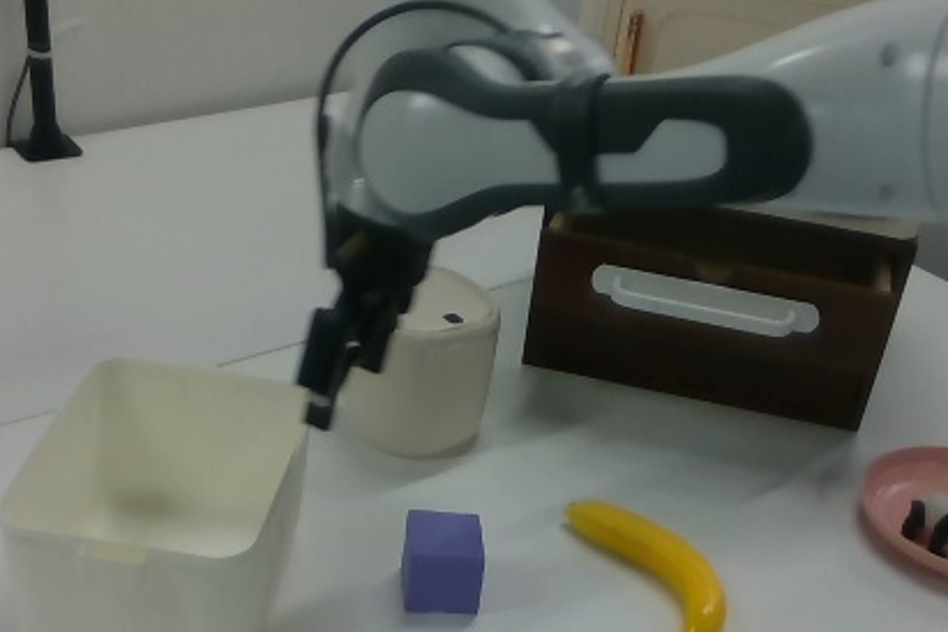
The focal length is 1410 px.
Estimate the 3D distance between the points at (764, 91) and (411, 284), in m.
0.34
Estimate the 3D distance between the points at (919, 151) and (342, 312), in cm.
40.9
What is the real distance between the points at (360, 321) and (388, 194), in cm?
19.9
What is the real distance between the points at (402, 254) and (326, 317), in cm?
6.5
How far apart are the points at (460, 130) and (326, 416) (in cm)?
30.9
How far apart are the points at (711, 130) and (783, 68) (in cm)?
4.3
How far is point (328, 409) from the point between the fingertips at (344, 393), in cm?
5.4
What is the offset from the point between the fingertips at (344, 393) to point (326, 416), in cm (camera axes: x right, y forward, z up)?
-1.0, -5.0, -1.7
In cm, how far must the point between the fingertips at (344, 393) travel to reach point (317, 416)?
5.5
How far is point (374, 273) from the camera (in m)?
0.94
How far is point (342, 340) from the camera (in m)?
0.93
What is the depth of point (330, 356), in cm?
93.8
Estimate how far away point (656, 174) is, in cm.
69.2
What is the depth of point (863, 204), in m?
0.69
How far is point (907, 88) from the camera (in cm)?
64.4
